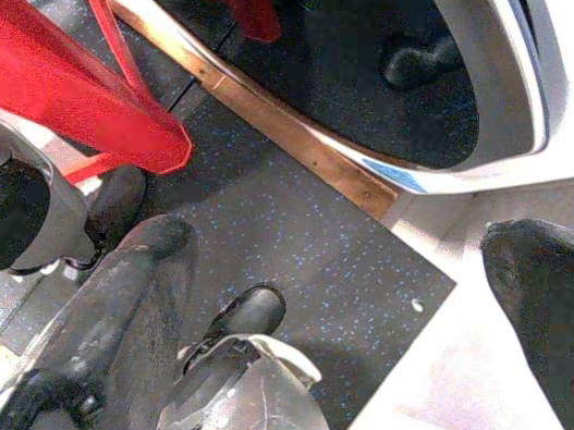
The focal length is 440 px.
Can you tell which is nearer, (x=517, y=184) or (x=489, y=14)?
(x=489, y=14)

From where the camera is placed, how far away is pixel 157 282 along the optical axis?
0.07 meters

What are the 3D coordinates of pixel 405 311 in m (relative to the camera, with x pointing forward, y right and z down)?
(0.650, 0.172, 0.140)

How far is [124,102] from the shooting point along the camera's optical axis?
46.9 centimetres

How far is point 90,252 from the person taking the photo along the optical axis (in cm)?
56.9

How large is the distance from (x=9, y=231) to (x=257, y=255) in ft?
1.25

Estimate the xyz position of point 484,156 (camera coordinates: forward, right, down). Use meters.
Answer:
(0.308, 0.137, -0.041)

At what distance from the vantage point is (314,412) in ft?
0.78

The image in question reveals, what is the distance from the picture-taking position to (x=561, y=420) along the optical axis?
79 millimetres

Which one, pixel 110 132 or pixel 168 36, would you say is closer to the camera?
pixel 110 132

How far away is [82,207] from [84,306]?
428 millimetres

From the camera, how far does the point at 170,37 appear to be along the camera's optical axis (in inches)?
27.89

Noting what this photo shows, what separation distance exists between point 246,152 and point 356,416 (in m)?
0.42

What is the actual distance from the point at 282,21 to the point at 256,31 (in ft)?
0.14

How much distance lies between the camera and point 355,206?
2.133ft

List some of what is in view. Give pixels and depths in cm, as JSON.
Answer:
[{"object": "speckled floor", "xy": [292, 234], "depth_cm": 64.9}]

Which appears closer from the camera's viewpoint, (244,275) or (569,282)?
(569,282)

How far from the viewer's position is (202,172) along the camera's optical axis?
65.0cm
